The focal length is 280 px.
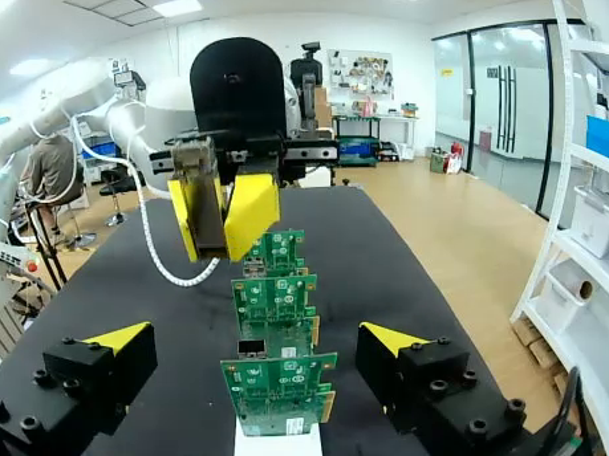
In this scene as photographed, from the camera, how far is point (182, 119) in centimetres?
30.5

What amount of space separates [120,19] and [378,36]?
13.182 ft

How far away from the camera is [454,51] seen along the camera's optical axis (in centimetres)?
342.1

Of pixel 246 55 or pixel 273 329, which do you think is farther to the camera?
pixel 273 329

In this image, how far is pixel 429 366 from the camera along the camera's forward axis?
6.5 centimetres

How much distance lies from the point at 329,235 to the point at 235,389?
0.454m

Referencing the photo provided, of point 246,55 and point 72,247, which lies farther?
point 72,247

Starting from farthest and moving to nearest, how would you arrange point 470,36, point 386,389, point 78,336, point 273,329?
point 470,36 → point 78,336 → point 273,329 → point 386,389

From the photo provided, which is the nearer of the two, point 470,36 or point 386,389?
point 386,389

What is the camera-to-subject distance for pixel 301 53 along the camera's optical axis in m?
3.689

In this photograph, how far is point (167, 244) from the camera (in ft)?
1.828

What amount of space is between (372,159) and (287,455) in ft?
13.502

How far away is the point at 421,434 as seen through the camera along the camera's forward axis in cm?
5.6

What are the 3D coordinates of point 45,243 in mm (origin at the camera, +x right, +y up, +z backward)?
(-1465, -87, -1092)

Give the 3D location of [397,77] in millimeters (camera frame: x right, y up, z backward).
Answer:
(1611, 2465, -3993)

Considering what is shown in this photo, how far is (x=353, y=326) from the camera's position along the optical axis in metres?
0.353

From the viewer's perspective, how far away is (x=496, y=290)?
1444 mm

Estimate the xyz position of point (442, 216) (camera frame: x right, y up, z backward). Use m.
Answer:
(1.305, 0.106, -2.416)

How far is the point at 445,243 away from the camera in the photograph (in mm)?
1993

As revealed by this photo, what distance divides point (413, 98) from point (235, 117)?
16.113 feet

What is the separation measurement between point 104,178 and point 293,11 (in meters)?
3.635

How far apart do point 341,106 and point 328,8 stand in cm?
167.3

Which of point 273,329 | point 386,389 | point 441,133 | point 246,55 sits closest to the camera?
point 386,389
